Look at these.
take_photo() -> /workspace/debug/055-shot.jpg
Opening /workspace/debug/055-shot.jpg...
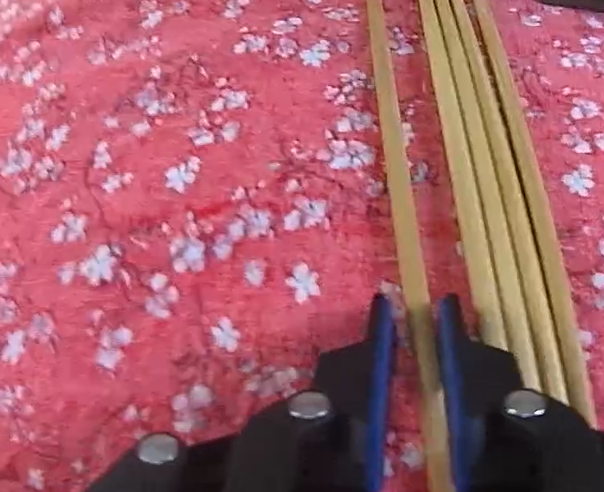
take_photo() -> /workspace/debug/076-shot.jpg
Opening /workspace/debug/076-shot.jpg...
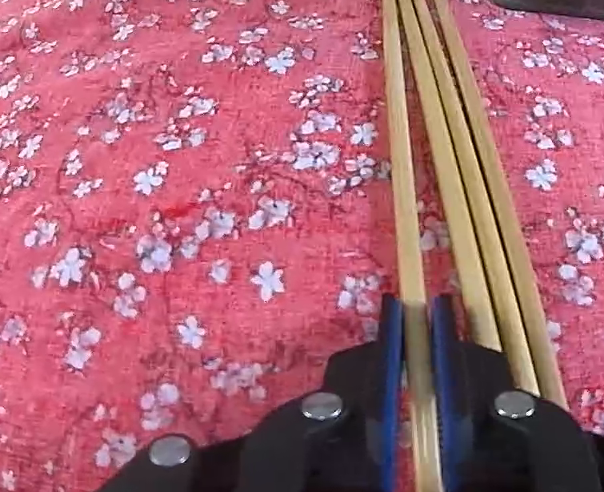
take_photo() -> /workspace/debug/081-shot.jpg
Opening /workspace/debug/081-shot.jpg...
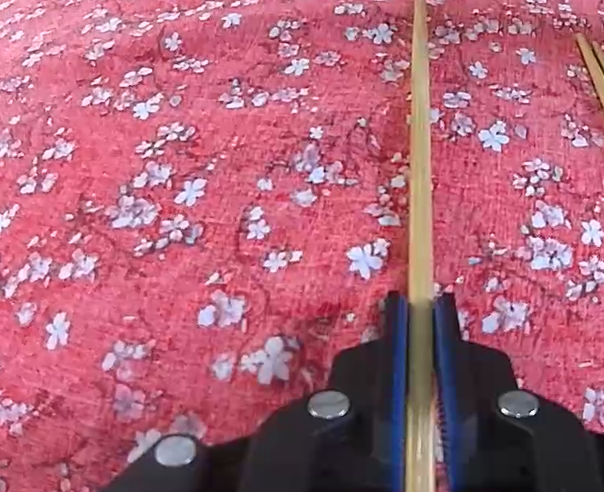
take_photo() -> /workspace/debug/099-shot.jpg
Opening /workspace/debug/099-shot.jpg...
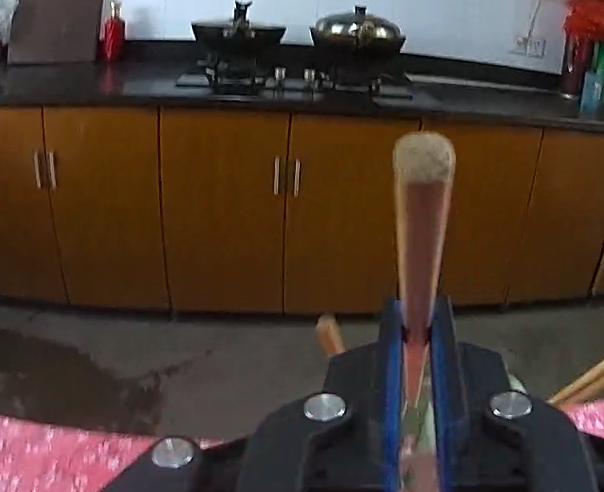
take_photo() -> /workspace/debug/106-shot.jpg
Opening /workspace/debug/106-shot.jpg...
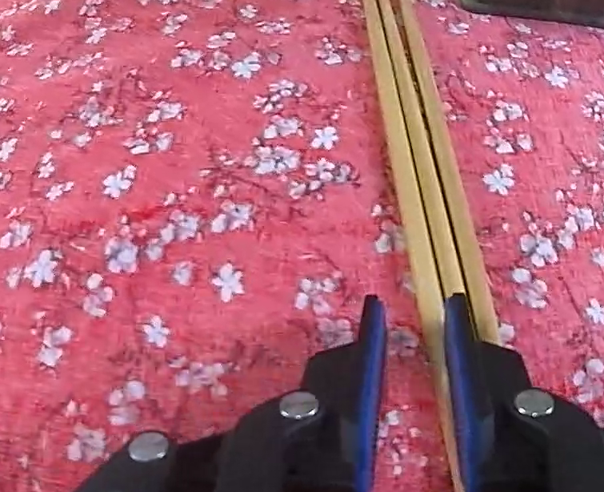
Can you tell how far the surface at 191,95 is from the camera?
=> 179mm
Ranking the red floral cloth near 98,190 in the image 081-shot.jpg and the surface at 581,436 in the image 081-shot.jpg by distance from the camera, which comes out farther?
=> the red floral cloth near 98,190 in the image 081-shot.jpg
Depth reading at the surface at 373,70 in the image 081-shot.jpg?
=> 183mm
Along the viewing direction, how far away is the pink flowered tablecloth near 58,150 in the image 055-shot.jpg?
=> 167mm
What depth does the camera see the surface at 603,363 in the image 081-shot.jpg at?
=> 114mm
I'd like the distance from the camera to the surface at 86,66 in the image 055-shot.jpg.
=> 187mm
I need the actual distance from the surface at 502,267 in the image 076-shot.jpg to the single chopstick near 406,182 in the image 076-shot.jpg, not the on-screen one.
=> 39mm
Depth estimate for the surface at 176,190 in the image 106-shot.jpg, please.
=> 158mm
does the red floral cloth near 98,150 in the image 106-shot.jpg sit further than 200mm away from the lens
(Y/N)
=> N
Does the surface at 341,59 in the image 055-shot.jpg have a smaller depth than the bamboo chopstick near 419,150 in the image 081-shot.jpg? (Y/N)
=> N
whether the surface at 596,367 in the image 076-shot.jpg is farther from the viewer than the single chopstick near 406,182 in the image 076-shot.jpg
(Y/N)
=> N
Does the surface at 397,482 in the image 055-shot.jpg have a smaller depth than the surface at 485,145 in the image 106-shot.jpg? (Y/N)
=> Y
